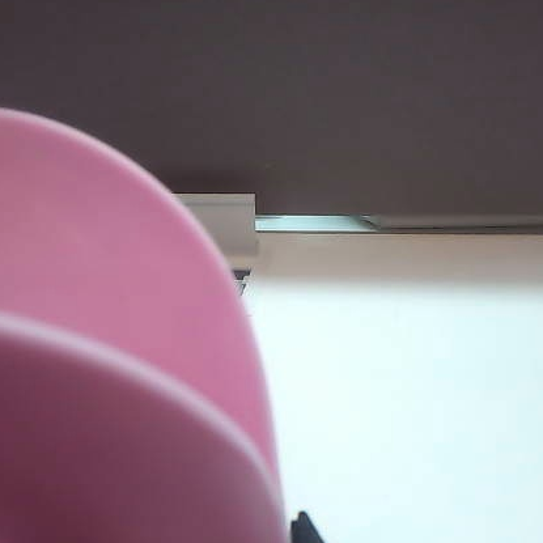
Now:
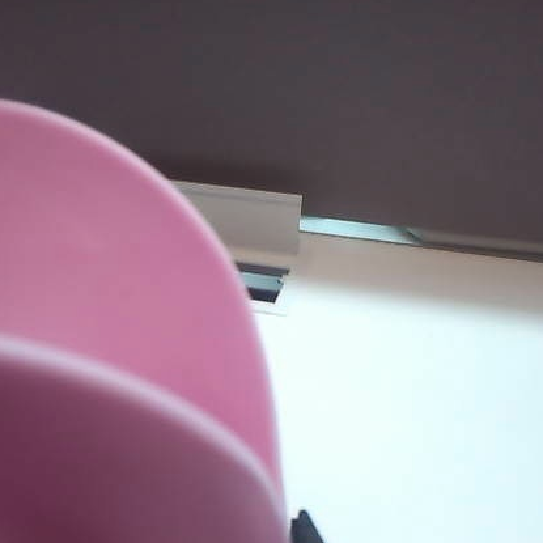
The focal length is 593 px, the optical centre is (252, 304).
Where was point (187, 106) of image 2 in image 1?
[127, 116]
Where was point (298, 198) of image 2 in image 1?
[251, 197]
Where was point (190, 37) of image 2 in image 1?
[120, 45]
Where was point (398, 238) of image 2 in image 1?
[356, 227]
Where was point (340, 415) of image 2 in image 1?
[314, 409]
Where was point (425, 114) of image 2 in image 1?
[367, 98]
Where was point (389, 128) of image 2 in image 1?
[333, 117]
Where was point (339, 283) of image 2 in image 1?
[302, 277]
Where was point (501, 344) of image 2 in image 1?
[470, 319]
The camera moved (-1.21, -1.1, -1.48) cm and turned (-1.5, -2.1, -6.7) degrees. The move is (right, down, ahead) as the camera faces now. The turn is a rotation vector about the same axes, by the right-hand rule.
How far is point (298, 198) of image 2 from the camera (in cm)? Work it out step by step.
In image 1: (251, 197)
Lens distortion: small
Corrected for the turn = (251, 197) rotated by (1.5, 2.1, 6.7) degrees = (286, 183)
Shift in y = 183 − 198 = -15 px
Pixels from centre = 183 − 304 = -121 px
Depth = (focal length × move down − pixels from centre × move ahead) ÷ shift = (593 × (-1.1) − (-121) × (-1.48)) ÷ (-15) = (-652.3 − 179.08) ÷ (-15) = -831.38 ÷ (-15) = 55.4 cm
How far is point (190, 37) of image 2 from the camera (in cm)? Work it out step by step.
In image 1: (120, 45)
Lens distortion: small
Corrected for the turn = (120, 45) rotated by (1.5, 2.1, 6.7) degrees = (173, 16)
Shift in y = 16 − 37 = -21 px
Pixels from centre = 16 − 304 = -288 px
Depth = (focal length × move down − pixels from centre × move ahead) ÷ shift = (593 × (-1.1) − (-288) × (-1.48)) ÷ (-21) = (-652.3 − 426.24) ÷ (-21) = -1078.54 ÷ (-21) = 51.4 cm
